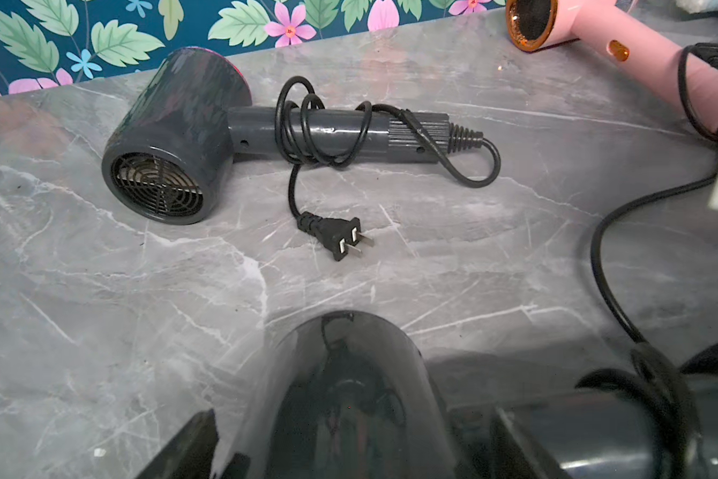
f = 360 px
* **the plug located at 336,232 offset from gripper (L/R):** Left 16 millimetres.
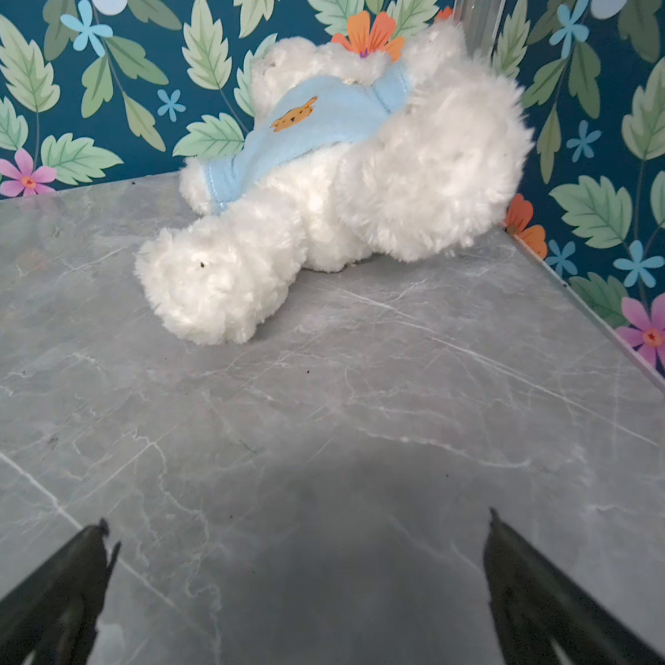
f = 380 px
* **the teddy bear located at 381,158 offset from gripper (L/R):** Right 41 millimetres.
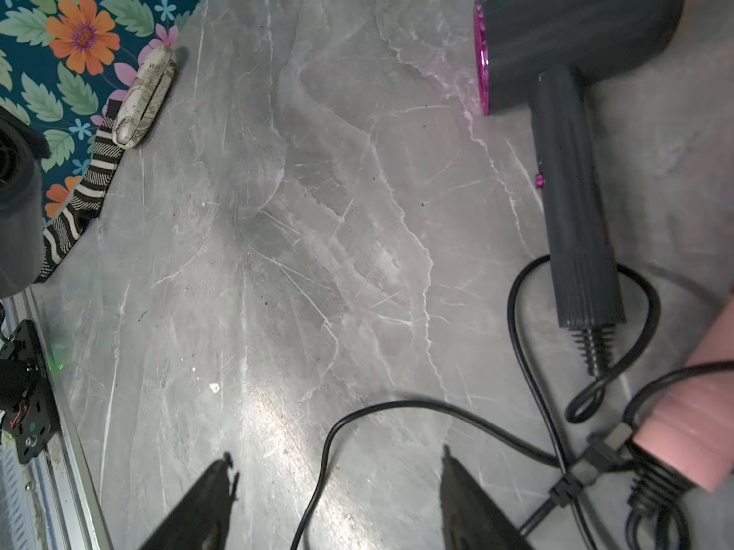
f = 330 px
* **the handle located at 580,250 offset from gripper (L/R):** Right 156 millimetres.
